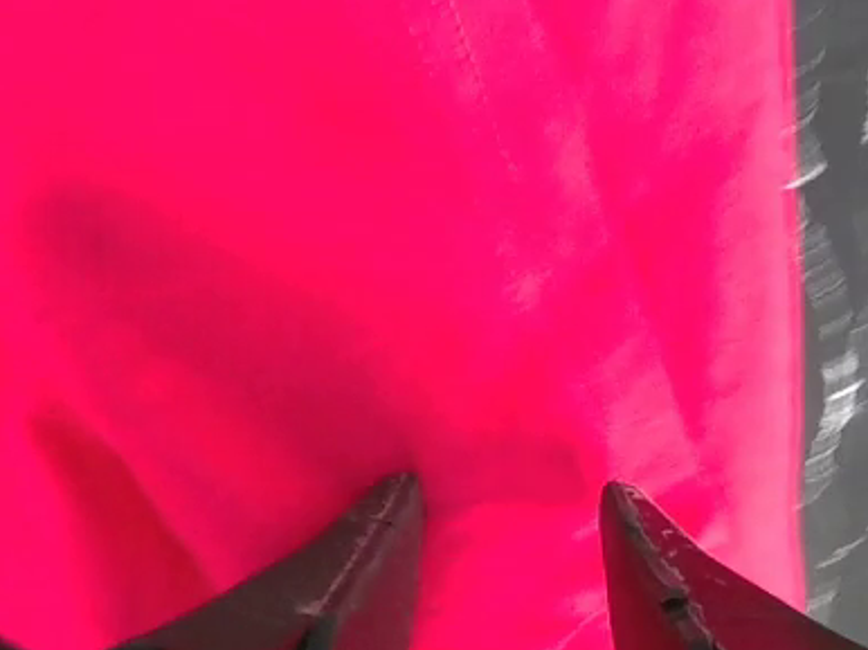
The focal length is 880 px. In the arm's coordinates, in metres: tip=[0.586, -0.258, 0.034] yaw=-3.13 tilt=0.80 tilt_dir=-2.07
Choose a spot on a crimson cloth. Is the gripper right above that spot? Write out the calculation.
Crimson cloth: at (250, 176)
Spot straight below the gripper: (483, 483)
Offset right in the image ~ -0.037 m
Offset up in the image ~ 0.053 m
Image right, in the arm's axes = (cos(yaw), sin(yaw)) = (cos(-3.13), sin(-3.13)) = (-1.000, -0.012)
Image up, in the arm's axes = (-sin(yaw), cos(yaw)) = (0.012, -1.000)
Move = offset right * image right + offset up * image up = -0.037 * (-1.000, -0.012) + 0.053 * (0.012, -1.000) = (0.038, -0.053) m
New position = tip + move = (0.586, -0.258) + (0.038, -0.053) = (0.624, -0.311) m
Length of the move = sqrt(0.038**2 + (-0.053)**2) = 0.065 m
Lined up (within 0.02 m)? 0.065 >= 0.02, so no
